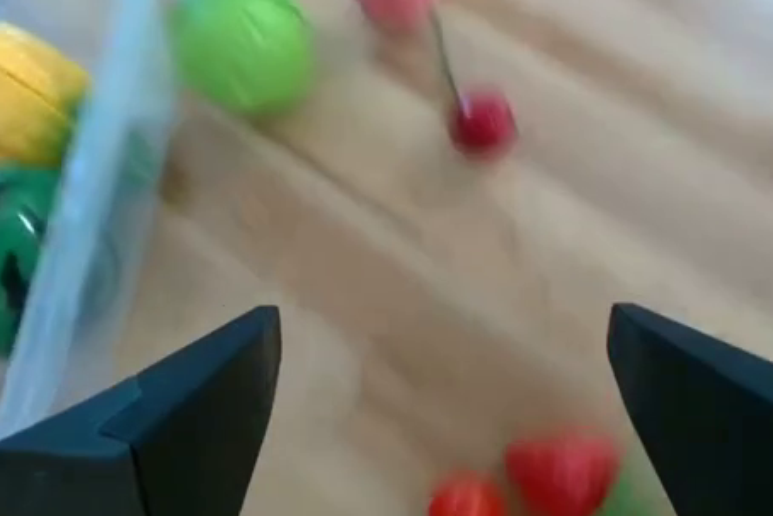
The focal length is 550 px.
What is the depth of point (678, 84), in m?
0.216
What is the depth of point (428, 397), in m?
0.192
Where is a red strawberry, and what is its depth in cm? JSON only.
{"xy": [562, 474], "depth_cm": 16.5}
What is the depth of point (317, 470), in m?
0.188
